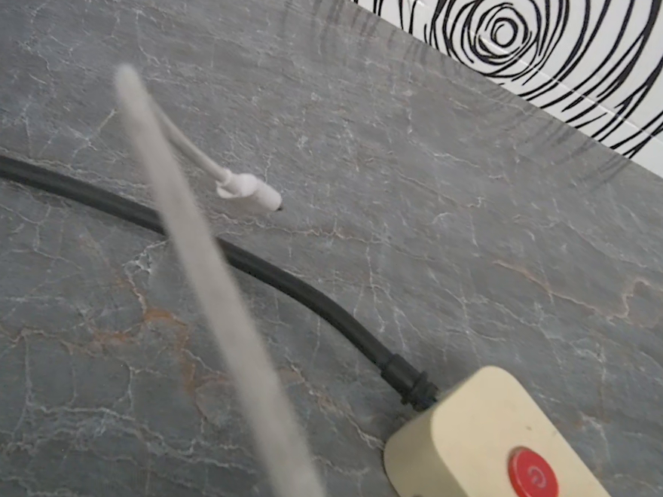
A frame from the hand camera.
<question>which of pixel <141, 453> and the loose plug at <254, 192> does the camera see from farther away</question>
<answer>The loose plug at <254, 192></answer>
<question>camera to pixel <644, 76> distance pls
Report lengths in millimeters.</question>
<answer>404 mm</answer>
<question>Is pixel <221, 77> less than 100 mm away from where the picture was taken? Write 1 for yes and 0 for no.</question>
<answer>0</answer>
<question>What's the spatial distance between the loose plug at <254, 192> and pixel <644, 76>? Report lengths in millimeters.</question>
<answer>344 mm</answer>
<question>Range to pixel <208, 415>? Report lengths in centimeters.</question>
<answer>16 cm</answer>
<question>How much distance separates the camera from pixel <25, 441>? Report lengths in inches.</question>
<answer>5 in</answer>
